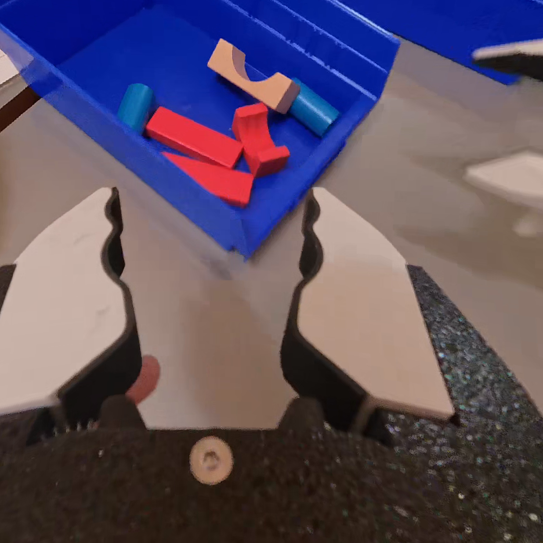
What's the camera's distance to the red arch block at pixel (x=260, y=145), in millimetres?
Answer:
about 331 mm
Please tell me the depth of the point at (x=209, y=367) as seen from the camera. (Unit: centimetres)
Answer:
about 28.6 cm
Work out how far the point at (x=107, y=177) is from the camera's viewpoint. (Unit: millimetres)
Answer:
about 299 mm
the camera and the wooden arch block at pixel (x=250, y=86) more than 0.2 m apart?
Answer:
yes
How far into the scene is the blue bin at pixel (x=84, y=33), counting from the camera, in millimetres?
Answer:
about 310 mm
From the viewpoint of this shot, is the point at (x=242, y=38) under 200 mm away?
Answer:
no
